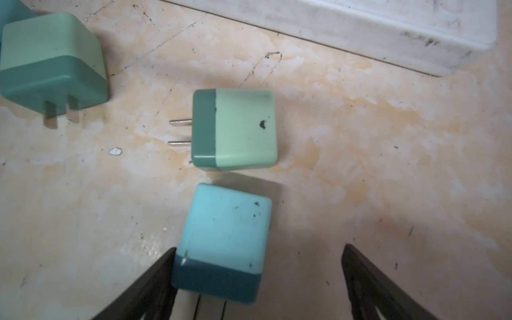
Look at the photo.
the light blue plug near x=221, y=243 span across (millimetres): 38
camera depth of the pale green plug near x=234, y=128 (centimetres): 9.3
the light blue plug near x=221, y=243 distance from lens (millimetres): 81
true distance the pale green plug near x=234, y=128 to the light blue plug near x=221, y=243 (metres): 0.052
